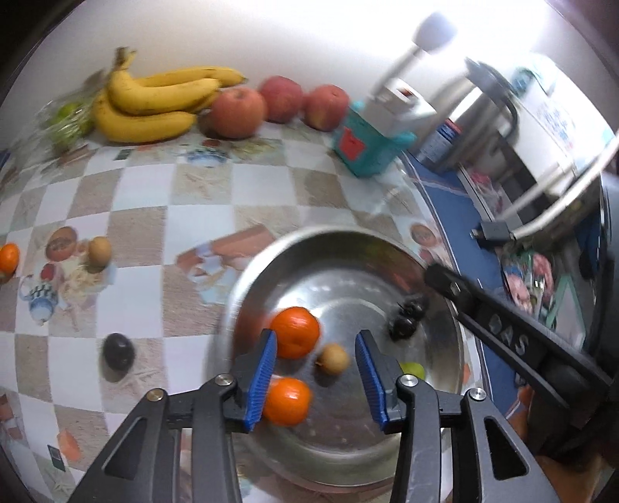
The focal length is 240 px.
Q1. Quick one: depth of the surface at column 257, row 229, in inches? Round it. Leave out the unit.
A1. 9

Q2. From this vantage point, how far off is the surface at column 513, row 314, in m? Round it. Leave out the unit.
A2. 0.07

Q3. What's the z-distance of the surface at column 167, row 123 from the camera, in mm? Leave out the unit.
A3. 204

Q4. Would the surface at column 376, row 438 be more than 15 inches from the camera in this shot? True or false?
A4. false

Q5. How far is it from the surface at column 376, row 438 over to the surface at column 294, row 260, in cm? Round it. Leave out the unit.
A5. 18

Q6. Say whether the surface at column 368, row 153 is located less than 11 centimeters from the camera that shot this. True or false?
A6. false

